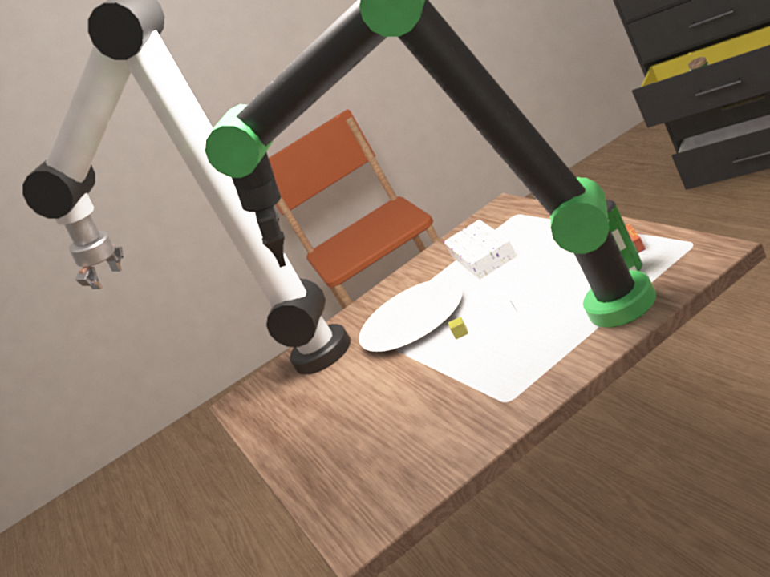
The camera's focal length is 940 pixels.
camera range to the plate located at (411, 315): 1.9 m
proximity winner the box located at (480, 249) vs the spot at pixel (613, 320): the spot at pixel (613, 320)
range to the block located at (458, 328): 1.7 m
